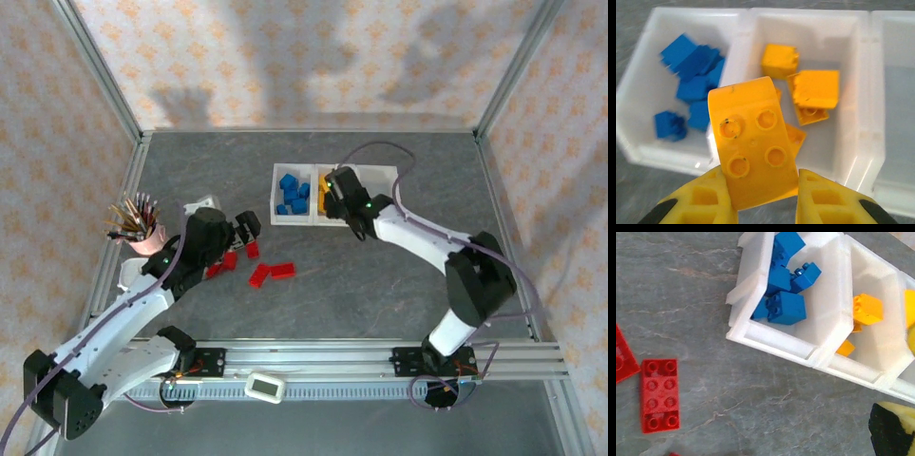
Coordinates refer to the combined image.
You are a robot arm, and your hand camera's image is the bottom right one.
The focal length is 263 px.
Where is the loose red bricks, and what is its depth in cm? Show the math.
Location: (659, 394)
Edges: (657, 359), (661, 431)
Size in pixels = sqrt((661 - 657)^2 + (431 - 359)^2) = 72 px
Actual size: about 6.3 cm
Depth = focal length * actual size / size in pixels = 263 * 6.3 / 72 = 23.0 cm
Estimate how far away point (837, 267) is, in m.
0.331
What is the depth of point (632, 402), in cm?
23.8
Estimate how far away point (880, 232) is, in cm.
58.6
